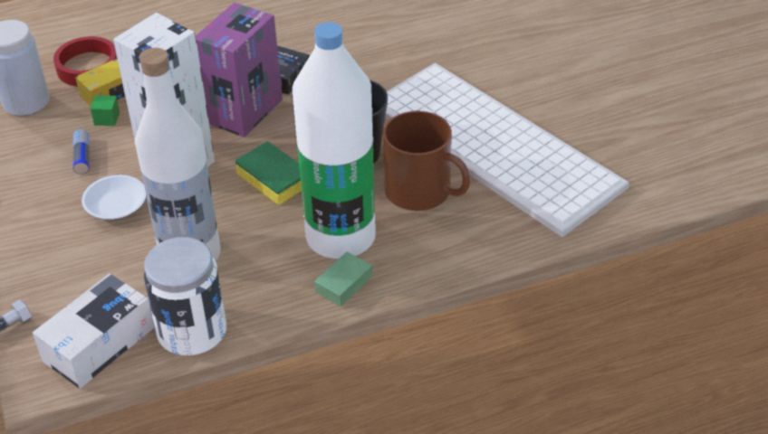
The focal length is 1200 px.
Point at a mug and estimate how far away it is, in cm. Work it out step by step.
Position in the image: (421, 171)
Endpoints: (398, 114), (437, 206)
Apparent size = √((437 − 398)² + (206 − 114)²) = 100 px
Physical size ≈ 12.9 cm
Distance = focal length × physical size / apparent size = 1200 × 12.9 / 100 = 154.8 cm
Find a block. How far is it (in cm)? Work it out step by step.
Position in the image: (105, 110)
Endpoints: (105, 96), (105, 125)
Apparent size = 125 − 96 = 29 px
Physical size ≈ 4.0 cm
Distance = focal length × physical size / apparent size = 1200 × 4.0 / 29 = 165.5 cm
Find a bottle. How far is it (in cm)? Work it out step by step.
Position in the image: (335, 147)
Endpoints: (297, 143), (371, 136)
Apparent size = √((371 − 297)² + (143 − 136)²) = 74 px
Physical size ≈ 8.5 cm
Distance = focal length × physical size / apparent size = 1200 × 8.5 / 74 = 137.8 cm
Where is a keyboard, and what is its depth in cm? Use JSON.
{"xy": [511, 151], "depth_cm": 159.2}
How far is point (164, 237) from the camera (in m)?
1.43
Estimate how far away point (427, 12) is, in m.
1.86
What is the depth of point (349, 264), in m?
1.44
